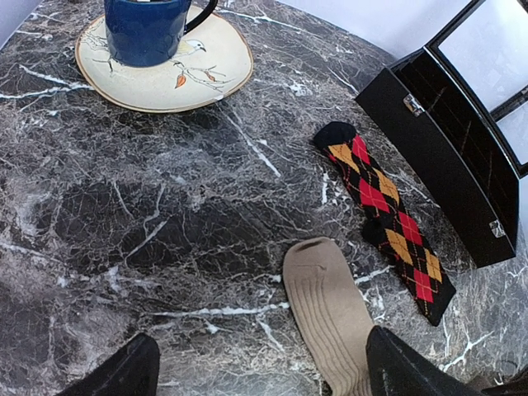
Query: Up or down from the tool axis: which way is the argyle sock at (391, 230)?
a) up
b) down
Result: b) down
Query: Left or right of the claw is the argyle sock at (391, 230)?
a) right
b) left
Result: a) right
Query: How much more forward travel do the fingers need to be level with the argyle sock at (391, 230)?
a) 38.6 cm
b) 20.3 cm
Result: b) 20.3 cm
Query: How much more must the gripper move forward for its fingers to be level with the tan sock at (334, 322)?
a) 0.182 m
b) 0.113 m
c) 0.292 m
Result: b) 0.113 m
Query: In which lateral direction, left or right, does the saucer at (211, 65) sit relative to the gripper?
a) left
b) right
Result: a) left
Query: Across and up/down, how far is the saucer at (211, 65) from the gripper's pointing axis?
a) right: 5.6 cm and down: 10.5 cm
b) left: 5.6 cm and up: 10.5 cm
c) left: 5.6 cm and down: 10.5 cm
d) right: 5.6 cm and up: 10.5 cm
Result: b) left: 5.6 cm and up: 10.5 cm
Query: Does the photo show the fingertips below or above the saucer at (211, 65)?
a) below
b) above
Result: a) below
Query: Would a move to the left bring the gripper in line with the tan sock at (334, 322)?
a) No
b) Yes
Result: a) No
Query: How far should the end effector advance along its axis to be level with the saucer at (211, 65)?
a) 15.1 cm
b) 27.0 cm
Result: b) 27.0 cm
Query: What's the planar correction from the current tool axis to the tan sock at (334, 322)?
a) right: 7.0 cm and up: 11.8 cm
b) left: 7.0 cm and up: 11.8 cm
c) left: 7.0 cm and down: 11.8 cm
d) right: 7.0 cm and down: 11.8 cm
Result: d) right: 7.0 cm and down: 11.8 cm
